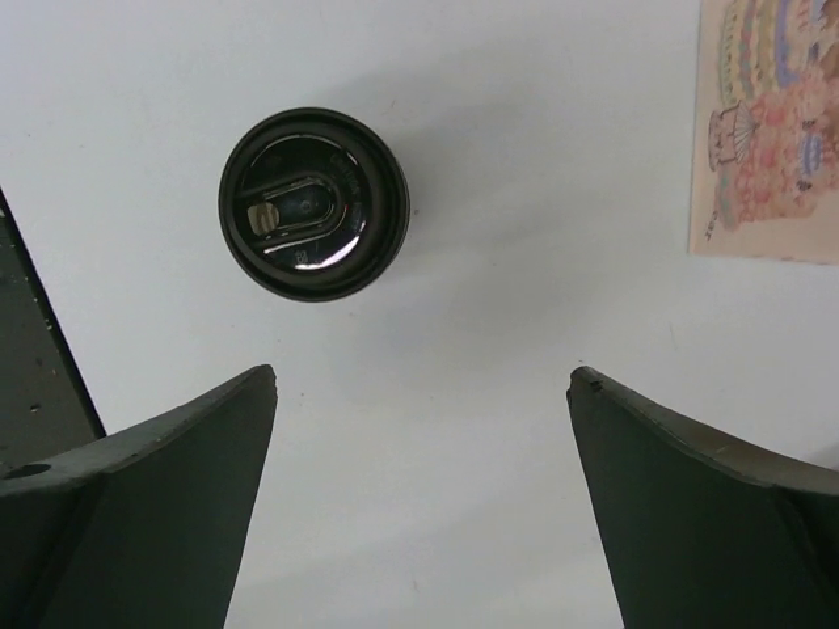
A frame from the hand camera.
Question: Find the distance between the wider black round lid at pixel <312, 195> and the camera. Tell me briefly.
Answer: About 228mm.

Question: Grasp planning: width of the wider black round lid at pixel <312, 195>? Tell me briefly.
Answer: Close to 84mm.

